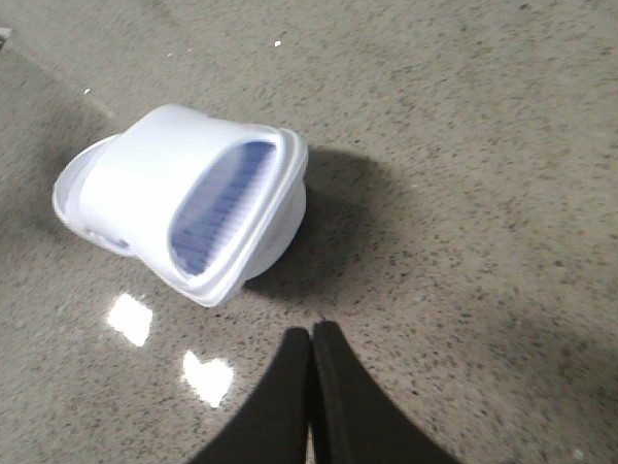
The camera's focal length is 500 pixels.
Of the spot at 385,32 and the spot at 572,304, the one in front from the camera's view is the spot at 572,304.
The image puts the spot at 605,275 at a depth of 21.6 centimetres.
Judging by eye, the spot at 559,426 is 20.4 centimetres from the camera.
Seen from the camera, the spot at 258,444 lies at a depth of 7.0 centimetres.
